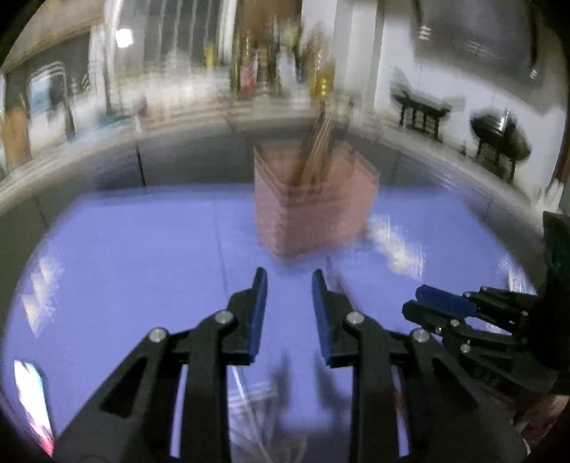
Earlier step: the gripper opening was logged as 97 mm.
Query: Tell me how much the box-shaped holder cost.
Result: I can't tell the holder's price from a photo.
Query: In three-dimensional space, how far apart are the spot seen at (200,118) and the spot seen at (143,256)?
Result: 18.7 inches or so.
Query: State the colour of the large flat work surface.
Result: The work surface is blue with a purplish tint.
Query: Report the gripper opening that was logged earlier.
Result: 97 mm
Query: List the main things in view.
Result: In view are a box-shaped holder with sticks in it, a flat work surface, thin sticks lying on it, black gripper fingers, another black robot arm at the right, and blurry items in the background.
